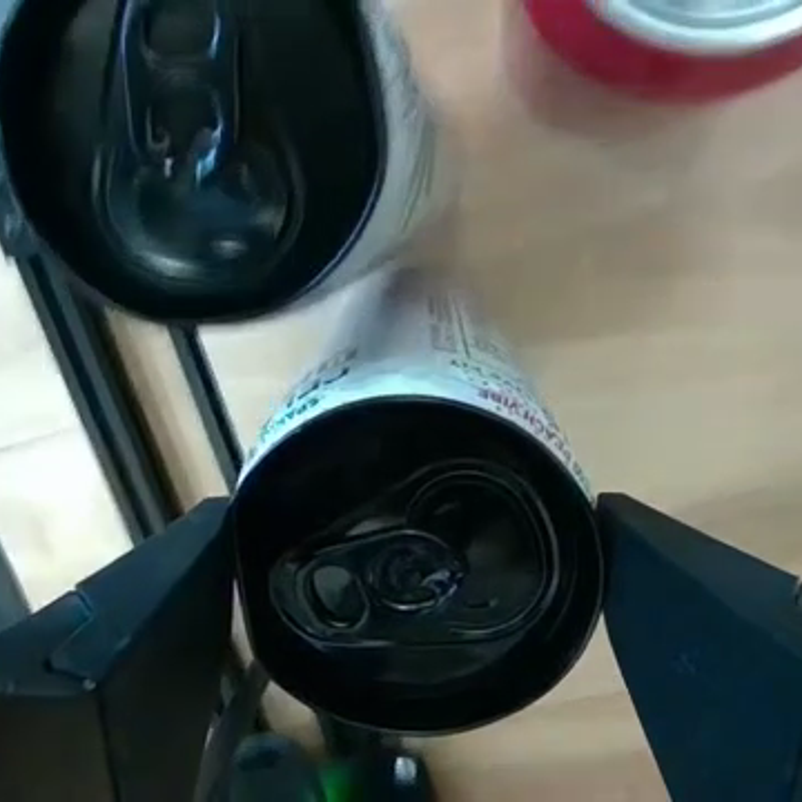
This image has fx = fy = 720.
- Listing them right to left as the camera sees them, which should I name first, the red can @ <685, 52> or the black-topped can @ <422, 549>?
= the red can
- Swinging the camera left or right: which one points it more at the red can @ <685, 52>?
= right
